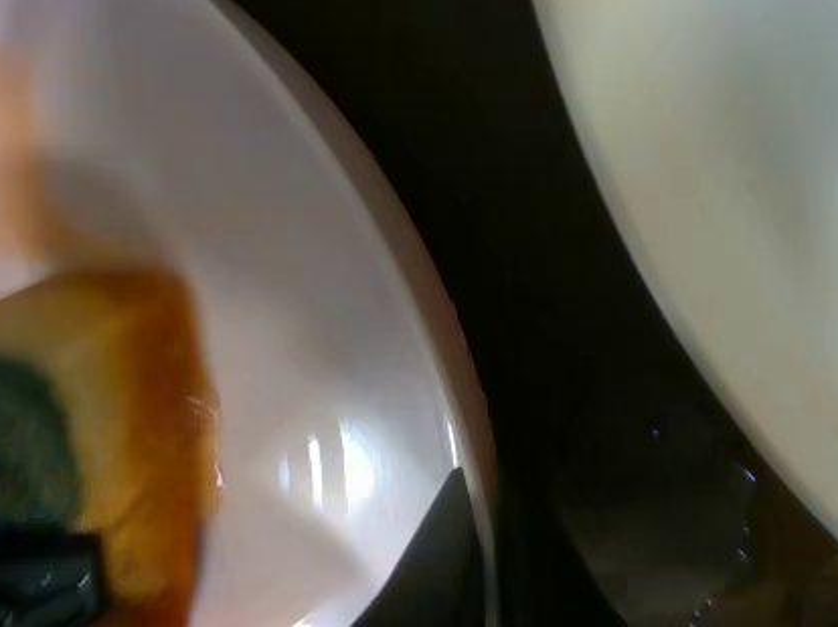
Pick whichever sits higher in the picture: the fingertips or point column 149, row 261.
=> point column 149, row 261
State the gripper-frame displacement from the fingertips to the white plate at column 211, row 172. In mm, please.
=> left: 43 mm, up: 41 mm, forward: 26 mm
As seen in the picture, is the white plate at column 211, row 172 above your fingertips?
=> yes
